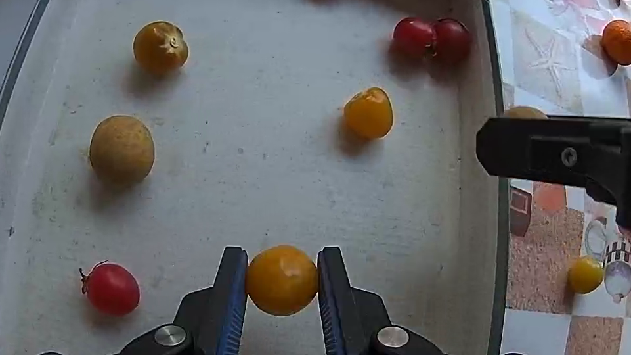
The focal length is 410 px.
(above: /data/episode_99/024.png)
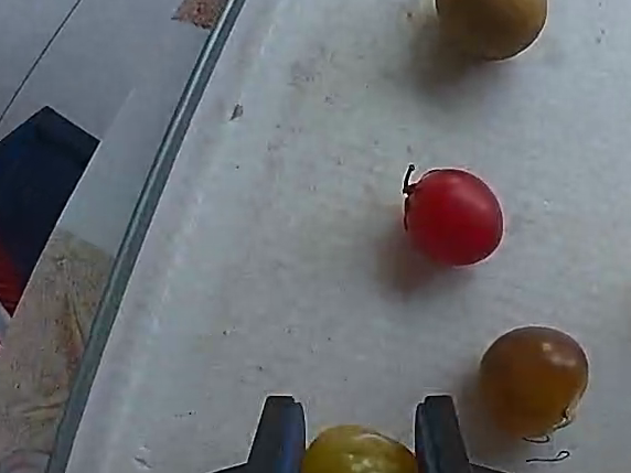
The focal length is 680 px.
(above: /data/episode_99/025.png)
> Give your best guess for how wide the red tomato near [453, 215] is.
0.022 metres
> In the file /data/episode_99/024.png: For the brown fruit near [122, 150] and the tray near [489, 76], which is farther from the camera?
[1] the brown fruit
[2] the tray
[2] the tray
